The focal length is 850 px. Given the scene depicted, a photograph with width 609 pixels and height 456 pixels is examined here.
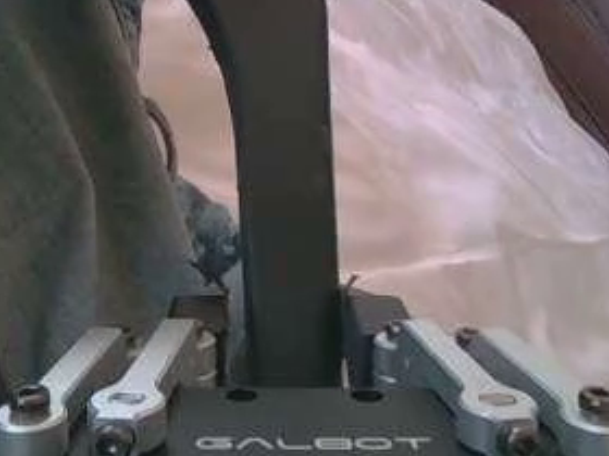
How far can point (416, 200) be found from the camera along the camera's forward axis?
0.544 meters

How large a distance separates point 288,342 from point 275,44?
0.073 meters

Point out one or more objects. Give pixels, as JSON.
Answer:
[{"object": "hanger", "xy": [266, 92]}]

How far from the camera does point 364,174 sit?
0.494m

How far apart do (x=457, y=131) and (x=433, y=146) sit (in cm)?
8.9

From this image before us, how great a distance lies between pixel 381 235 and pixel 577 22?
8.390ft

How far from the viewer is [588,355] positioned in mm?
663

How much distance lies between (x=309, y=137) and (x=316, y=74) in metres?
0.016

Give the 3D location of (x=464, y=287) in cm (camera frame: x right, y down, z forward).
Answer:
(9.4, 3.4, 52.0)

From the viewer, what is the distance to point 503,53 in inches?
44.57

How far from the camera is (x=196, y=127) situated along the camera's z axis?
1.284 feet

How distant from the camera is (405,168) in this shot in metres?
0.564

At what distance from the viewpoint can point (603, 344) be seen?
716 millimetres

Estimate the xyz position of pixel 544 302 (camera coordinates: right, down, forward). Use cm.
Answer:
(17.2, 5.2, 63.7)

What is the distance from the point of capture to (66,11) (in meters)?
0.236
